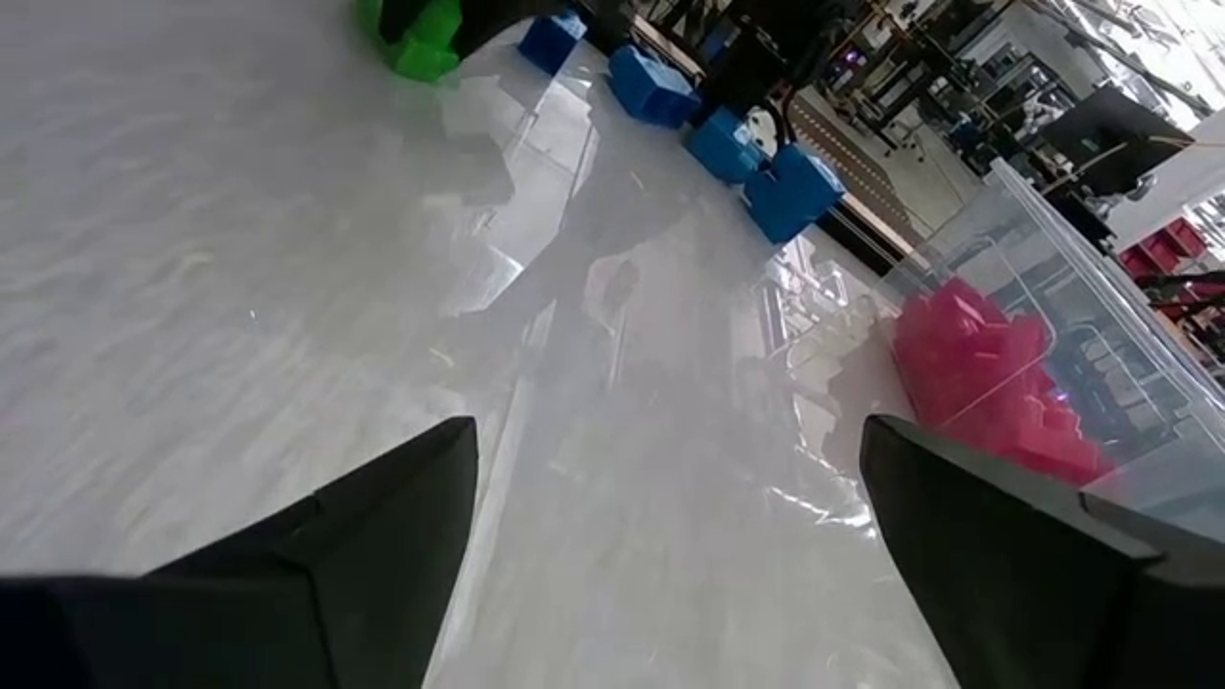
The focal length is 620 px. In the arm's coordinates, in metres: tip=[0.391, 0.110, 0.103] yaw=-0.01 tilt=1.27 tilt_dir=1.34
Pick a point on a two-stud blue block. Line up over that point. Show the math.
Two-stud blue block: at (793, 190)
Going straight down, the gripper lands at: (416, 661)
Offset right in the picture: about 0.195 m
Offset up in the picture: about 0.378 m
Picture right, in the arm's axes = (cos(yaw), sin(yaw)) = (cos(-0.01), sin(-0.01)) = (1.000, -0.010)
Picture up, in the arm's axes = (-sin(yaw), cos(yaw)) = (0.010, 1.000)
Move = offset right * picture right + offset up * picture up = 0.195 * (1.000, -0.010) + 0.378 * (0.010, 1.000) = (0.199, 0.376) m
Goal = tip + move = (0.391, 0.110) + (0.199, 0.376) = (0.590, 0.486) m
Length of the move = sqrt(0.199^2 + 0.376^2) = 0.425 m
Already lined up (within 0.02 m)? 0.425 >= 0.02, so no
